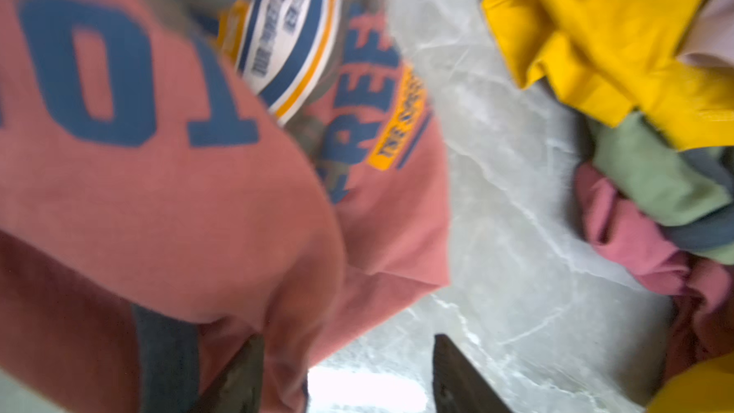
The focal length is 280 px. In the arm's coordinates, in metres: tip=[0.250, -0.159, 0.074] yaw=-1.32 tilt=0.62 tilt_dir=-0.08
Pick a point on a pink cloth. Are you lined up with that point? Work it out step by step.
Pink cloth: pixel (622, 234)
Where the gripper would land if it went straight down: (318, 304)
Error right in the picture ≈ 0.190 m
Error up in the picture ≈ 0.036 m
Picture right, in the arm's axes = (cos(yaw), sin(yaw)) = (cos(-1.32), sin(-1.32)) = (0.248, -0.969)
Picture up, in the arm's axes = (-sin(yaw), cos(yaw)) = (0.969, 0.248)
Move = error right × picture right + error up × picture up = 0.190 × (0.248, -0.969) + 0.036 × (0.969, 0.248) = (0.082, -0.175) m
Goal = tip + move = (0.250, -0.159) + (0.082, -0.175) = (0.332, -0.334) m
Distance to move = √(0.082² + (-0.175)²) = 0.193 m
Lined up (within 0.02 m)? 0.193 ≥ 0.02, so no
